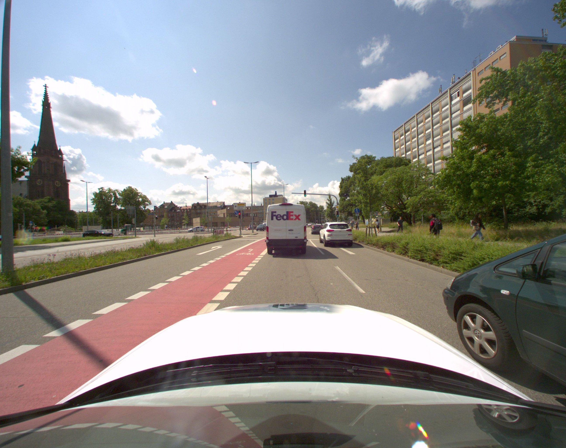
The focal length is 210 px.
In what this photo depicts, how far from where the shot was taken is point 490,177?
12520 mm

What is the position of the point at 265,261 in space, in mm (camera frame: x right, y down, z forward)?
(-898, 1594, 8909)

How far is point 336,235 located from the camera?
13.3 meters

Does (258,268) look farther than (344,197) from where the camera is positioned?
No

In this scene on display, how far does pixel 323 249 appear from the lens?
12.6 metres

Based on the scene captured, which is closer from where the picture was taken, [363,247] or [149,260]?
[149,260]

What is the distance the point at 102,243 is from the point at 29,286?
18.9 meters

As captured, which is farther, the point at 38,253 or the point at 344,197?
the point at 344,197

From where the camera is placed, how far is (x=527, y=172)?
1152cm

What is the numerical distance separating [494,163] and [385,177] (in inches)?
584

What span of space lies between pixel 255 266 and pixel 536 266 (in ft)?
22.5

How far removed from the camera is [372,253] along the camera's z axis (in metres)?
10.5

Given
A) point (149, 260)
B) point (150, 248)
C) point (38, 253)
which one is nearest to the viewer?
point (149, 260)

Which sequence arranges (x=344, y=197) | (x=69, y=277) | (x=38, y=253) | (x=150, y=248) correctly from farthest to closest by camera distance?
(x=344, y=197) → (x=38, y=253) → (x=150, y=248) → (x=69, y=277)

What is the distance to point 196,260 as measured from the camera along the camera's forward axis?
9207 millimetres

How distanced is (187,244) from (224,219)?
6318cm

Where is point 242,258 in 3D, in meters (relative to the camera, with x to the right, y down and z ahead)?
(-1.99, 1.59, 9.45)

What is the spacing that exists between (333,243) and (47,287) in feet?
41.5

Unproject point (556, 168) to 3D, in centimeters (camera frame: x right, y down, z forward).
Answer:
(1359, -268, 1066)

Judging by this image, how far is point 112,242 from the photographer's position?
21.5 meters

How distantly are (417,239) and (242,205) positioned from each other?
78.3ft

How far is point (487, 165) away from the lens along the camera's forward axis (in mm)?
11442

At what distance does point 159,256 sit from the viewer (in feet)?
34.0
